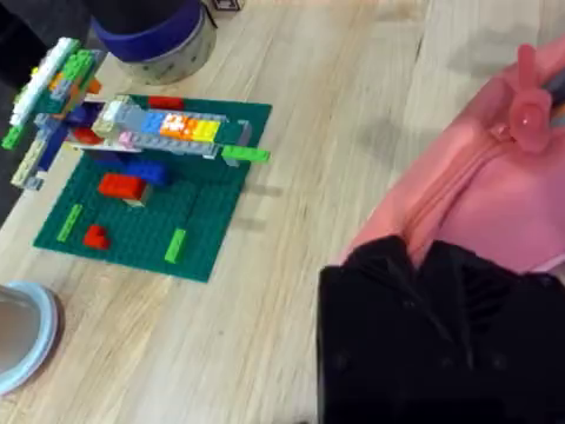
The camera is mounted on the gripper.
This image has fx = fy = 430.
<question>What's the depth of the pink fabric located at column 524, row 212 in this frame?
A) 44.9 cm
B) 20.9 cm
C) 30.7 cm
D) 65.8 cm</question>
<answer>B</answer>
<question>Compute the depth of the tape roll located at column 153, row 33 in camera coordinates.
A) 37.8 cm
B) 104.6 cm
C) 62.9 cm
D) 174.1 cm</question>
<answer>A</answer>
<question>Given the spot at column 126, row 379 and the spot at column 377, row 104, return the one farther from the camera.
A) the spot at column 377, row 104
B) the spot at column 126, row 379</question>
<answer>A</answer>
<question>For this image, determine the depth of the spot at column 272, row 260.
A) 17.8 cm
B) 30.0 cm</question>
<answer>B</answer>
